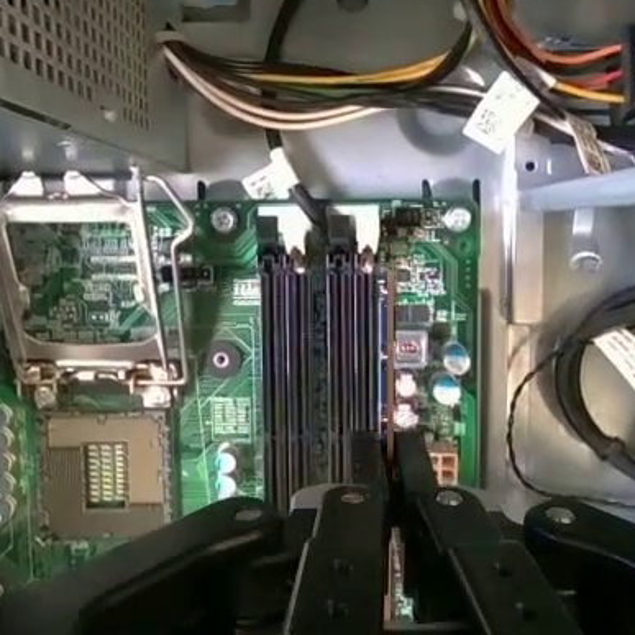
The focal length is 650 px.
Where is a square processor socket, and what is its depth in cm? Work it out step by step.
Pixel: (105, 476)
Edges: (43, 476), (168, 476)
Apparent span = 168 - 43 = 125 px
True span ≈ 4.0 cm
Distance = focal length * true span / apparent span = 650 * 4.0 / 125 = 20.8 cm
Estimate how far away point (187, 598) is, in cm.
9.5
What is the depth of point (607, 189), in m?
0.131
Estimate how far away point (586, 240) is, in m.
0.196
